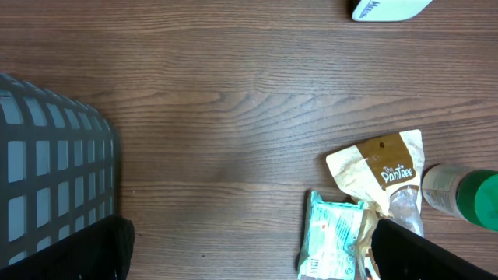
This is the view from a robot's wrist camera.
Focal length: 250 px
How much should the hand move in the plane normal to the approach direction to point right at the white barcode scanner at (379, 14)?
16.8 cm right; 7.7 cm up.

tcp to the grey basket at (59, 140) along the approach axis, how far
Around 10.6 cm.

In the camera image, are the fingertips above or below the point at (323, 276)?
Above.

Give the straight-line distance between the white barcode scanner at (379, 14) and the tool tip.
Around 34.8 cm.

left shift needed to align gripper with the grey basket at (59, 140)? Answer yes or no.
Yes.

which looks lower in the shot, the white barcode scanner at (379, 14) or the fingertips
The fingertips.

